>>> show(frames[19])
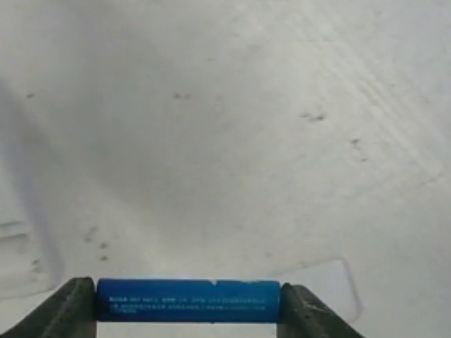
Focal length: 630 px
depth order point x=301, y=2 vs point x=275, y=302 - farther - point x=301, y=2
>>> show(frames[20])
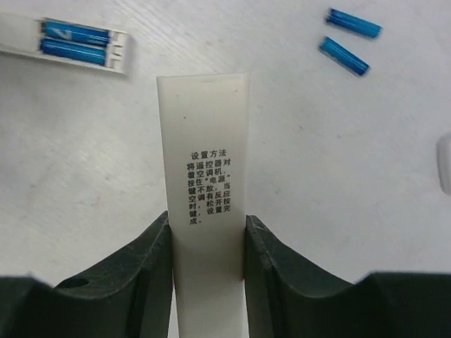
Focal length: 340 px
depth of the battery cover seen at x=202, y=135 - 11.6 cm
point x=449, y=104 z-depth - 29.1 cm
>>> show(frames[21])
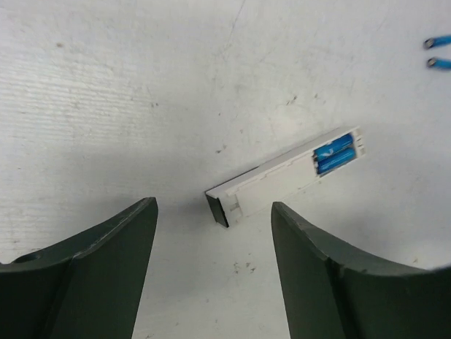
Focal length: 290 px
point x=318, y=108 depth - 26.1 cm
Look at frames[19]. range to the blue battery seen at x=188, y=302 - 14.0 cm
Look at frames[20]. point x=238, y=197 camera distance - 12.7 cm
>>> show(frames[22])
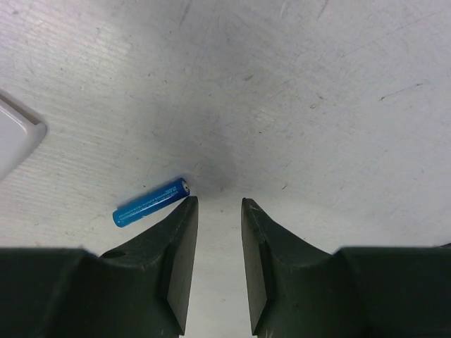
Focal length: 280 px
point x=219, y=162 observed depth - 14.4 cm
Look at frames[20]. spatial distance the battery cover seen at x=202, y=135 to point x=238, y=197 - 2.8 cm
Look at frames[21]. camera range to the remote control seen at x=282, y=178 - 22.6 cm
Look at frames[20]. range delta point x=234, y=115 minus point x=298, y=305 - 6.0 cm
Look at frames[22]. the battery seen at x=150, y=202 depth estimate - 14.2 cm
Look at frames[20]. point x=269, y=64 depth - 26.9 cm
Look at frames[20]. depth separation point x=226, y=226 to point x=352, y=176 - 16.4 cm
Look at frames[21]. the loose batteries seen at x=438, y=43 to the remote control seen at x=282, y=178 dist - 25.5 cm
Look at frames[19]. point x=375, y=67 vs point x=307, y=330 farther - point x=375, y=67
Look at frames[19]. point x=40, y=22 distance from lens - 39.8 cm
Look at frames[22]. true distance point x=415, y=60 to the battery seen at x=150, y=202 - 14.4 cm
